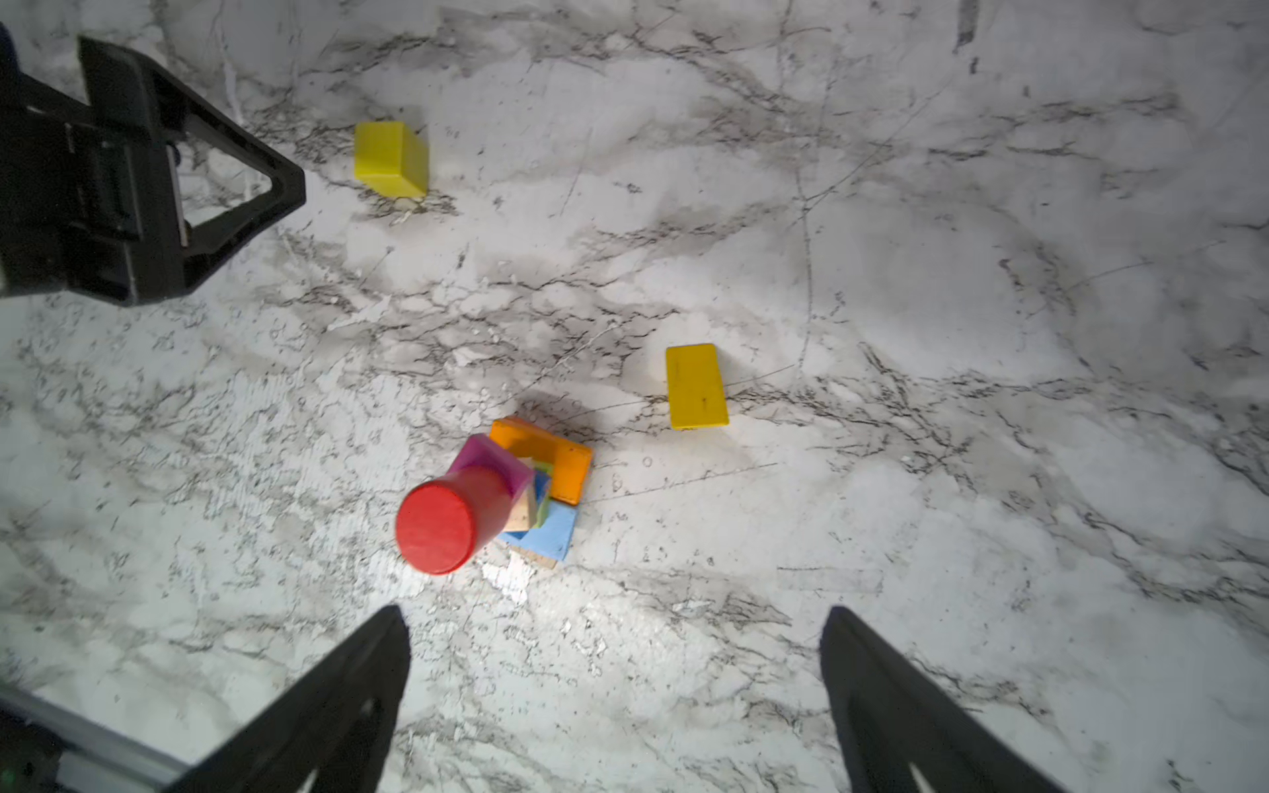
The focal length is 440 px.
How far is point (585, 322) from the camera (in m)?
0.271
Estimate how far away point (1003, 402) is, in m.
0.244
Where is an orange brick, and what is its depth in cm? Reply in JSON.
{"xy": [513, 433], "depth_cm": 24.5}
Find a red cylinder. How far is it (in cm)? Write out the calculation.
Position in the image: (451, 516)
Opposite edges: (437, 478), (469, 559)
Apparent span = sqrt((469 - 437)^2 + (559 - 478)^2) = 87 px
True span: about 2.7 cm
Distance from the camera = focal length * true span / apparent span = 440 * 2.7 / 87 = 13.7 cm
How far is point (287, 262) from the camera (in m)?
0.294
